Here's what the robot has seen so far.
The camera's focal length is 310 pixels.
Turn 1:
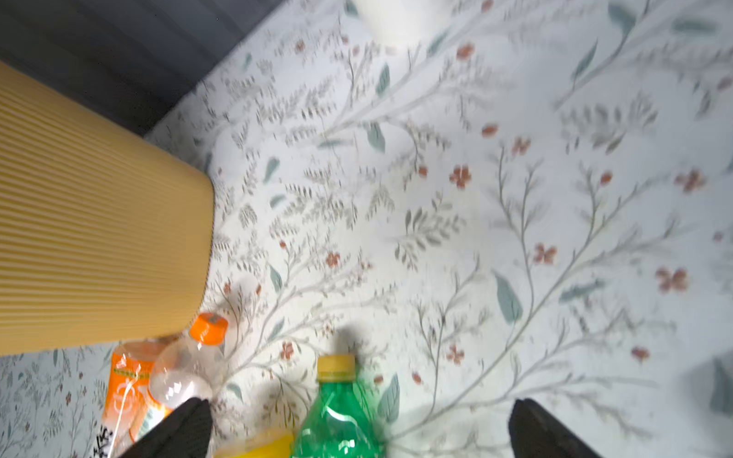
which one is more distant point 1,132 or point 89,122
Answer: point 89,122
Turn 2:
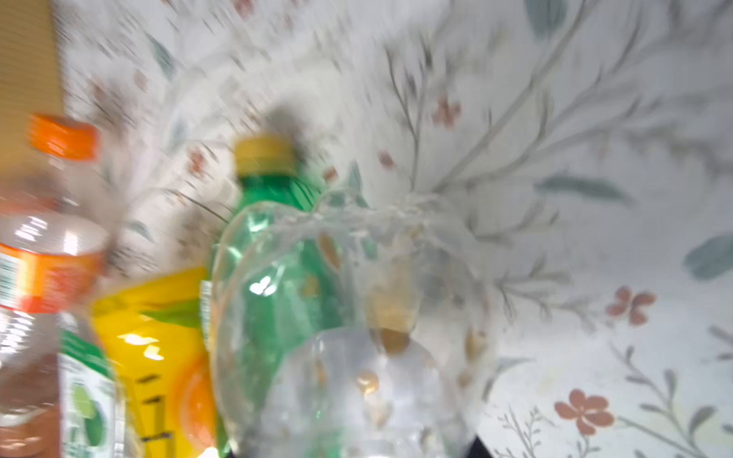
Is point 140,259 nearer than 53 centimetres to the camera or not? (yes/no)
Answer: yes
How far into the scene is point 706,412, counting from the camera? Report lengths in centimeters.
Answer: approximately 11.6 centimetres
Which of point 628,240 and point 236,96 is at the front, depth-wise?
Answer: point 628,240
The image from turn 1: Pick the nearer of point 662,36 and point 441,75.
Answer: point 662,36
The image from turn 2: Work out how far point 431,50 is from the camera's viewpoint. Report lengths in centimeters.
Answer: approximately 13.9 centimetres
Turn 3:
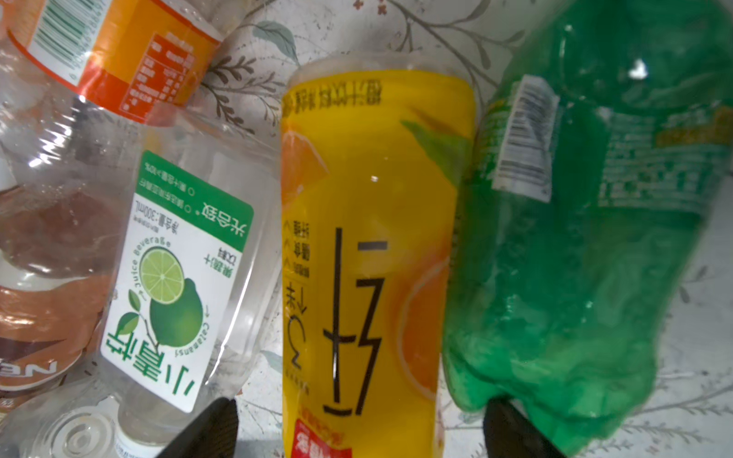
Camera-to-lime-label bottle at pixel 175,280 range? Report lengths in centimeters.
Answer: approximately 12.5 centimetres
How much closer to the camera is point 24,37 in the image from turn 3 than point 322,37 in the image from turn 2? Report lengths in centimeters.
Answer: 5.6 centimetres
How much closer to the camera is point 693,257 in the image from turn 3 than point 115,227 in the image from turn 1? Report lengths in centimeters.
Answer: 15.5 centimetres
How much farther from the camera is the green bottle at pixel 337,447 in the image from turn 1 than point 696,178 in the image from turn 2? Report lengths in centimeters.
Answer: 10.0 centimetres
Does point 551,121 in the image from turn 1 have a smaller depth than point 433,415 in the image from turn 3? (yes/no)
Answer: no
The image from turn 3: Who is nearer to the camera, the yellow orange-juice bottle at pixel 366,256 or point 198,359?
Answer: the yellow orange-juice bottle at pixel 366,256
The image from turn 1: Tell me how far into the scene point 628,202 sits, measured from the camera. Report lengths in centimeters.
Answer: approximately 19.2 centimetres
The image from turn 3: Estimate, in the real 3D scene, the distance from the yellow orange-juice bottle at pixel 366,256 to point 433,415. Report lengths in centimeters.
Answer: approximately 5.6 centimetres
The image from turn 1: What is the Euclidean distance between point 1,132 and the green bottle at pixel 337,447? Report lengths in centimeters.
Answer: approximately 31.4 centimetres
